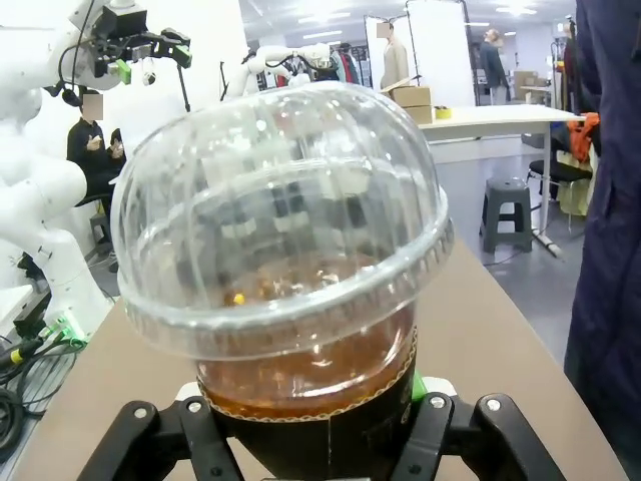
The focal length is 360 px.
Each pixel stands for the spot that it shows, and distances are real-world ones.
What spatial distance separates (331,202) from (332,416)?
0.053m

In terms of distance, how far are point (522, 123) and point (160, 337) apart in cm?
204.7

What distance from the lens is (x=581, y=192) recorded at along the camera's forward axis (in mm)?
2197

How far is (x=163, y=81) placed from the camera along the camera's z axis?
88.90 inches

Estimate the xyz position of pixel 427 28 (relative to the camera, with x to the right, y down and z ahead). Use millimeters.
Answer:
(1570, -3292, 4553)

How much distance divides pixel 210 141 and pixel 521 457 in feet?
0.355

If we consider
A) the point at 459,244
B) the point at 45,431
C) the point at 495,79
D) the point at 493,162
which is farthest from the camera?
the point at 495,79

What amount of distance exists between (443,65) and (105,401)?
572.9 cm

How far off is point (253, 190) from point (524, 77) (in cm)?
664.3

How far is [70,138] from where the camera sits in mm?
2359

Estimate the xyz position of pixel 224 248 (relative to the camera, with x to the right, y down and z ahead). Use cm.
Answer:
(-2.2, 0.0, 8.1)

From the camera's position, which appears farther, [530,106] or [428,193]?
[530,106]

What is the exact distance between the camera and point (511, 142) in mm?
4521

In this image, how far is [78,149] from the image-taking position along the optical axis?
92.19 inches

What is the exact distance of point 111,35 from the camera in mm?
381

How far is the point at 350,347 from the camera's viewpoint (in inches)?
3.43

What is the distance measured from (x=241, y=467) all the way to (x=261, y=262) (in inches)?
10.41

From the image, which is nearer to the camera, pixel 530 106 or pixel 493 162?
pixel 530 106

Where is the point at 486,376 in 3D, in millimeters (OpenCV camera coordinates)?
(157, 120, 308)

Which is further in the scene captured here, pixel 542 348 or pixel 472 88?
pixel 472 88

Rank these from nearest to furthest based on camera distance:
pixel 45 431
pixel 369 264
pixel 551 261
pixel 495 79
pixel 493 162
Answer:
pixel 369 264, pixel 45 431, pixel 551 261, pixel 493 162, pixel 495 79

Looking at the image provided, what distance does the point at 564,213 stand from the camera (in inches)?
95.53

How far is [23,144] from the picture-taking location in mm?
629
